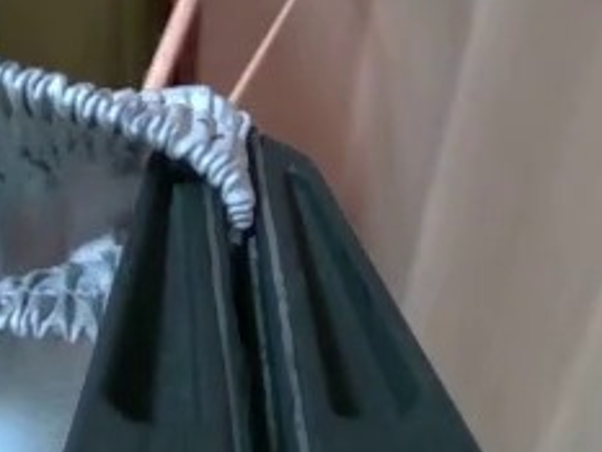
**Question:** What's the depth to point 479,275, in mm?
**Answer:** Approximately 605 mm

**Question:** what is distance of point 525,321 to the camera
Measure in mm.
**Answer:** Approximately 603 mm

**Question:** I need to know if point 580,153 is closer than 1200 mm to the camera.
**Answer:** Yes

**Question:** what is distance of point 549,120 to the camera
Measure in mm.
**Answer:** Approximately 541 mm

**Question:** Say the depth of point 481,298. Measure in mm.
**Answer:** Approximately 611 mm

**Question:** i need the depth for point 419,171
Measure in mm.
**Answer:** Approximately 591 mm

